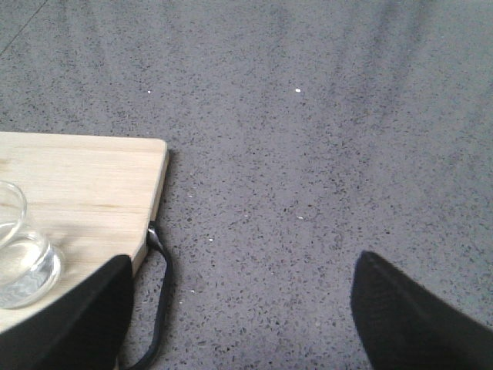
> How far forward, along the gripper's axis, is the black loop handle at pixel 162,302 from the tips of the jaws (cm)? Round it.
9 cm
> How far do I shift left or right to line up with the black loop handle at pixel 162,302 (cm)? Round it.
left 5 cm
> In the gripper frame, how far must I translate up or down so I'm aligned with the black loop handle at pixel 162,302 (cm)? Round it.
down 8 cm
